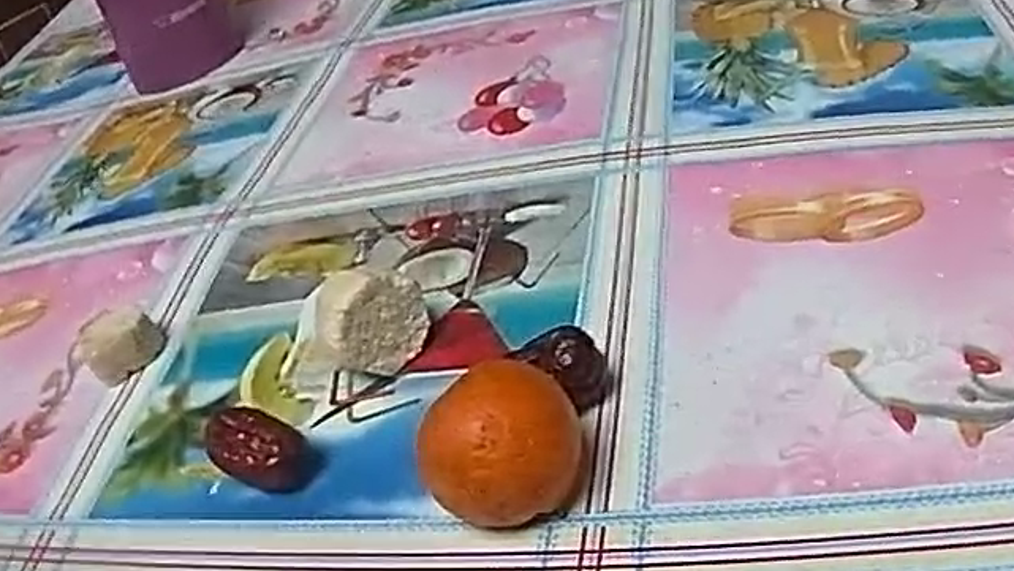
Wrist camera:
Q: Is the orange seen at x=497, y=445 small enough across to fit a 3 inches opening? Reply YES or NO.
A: YES
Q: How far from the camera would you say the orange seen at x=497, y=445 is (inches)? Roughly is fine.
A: Depth: 7 inches.
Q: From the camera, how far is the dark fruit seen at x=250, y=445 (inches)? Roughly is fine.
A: Looks like 9 inches.
